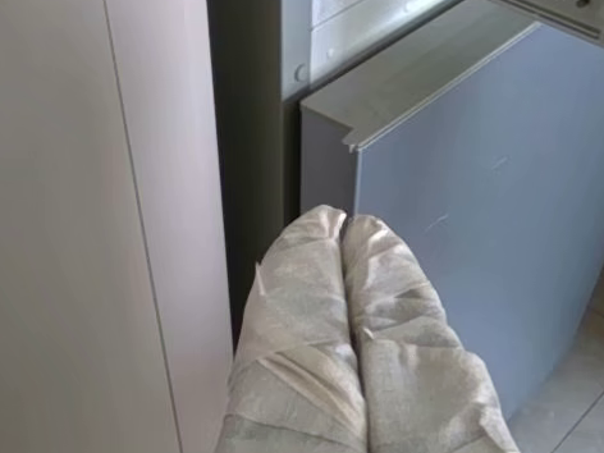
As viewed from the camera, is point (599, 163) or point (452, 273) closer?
point (452, 273)

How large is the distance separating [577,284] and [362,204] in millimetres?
663

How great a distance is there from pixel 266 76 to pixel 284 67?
0.013 metres

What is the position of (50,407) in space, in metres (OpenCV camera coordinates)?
(-0.168, 0.118, 0.537)

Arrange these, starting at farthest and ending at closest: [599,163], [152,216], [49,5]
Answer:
[599,163]
[152,216]
[49,5]

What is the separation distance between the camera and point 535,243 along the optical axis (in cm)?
87.7

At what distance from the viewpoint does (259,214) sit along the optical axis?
2.001 ft

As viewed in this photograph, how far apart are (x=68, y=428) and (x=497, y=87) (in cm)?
38.4

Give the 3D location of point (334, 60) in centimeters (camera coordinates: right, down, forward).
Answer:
(1.8, -10.8, 55.9)

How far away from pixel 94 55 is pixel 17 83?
46mm

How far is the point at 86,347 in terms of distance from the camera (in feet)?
1.758

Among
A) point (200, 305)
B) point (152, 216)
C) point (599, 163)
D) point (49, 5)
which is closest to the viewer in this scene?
point (49, 5)

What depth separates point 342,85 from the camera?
54.9 cm

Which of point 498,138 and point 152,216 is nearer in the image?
point 152,216

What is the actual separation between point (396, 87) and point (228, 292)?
220 mm

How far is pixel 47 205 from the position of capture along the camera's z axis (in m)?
0.452

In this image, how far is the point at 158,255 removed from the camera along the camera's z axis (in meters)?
0.547

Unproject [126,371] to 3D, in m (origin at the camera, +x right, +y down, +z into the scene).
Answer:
(-0.128, 0.102, 0.585)

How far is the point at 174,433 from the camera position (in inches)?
26.84

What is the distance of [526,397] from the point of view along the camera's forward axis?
48.75 inches

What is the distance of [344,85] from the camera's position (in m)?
0.549

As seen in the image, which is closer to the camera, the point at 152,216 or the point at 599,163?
the point at 152,216

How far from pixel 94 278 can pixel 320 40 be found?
0.678 ft
